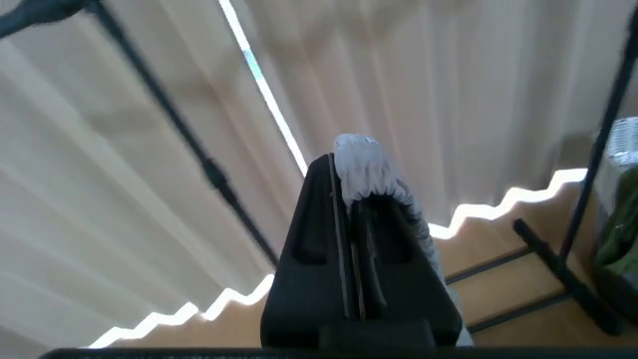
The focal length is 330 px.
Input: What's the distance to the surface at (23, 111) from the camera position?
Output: 28.3 inches
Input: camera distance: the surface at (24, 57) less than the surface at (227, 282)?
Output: yep
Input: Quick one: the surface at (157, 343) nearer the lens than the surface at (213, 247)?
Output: nope
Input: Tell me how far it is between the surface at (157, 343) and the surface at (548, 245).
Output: 58.7 inches
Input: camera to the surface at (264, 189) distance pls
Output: 39.3 inches
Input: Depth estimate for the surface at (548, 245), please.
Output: 41.0 inches
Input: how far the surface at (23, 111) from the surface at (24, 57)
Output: 6.3 inches
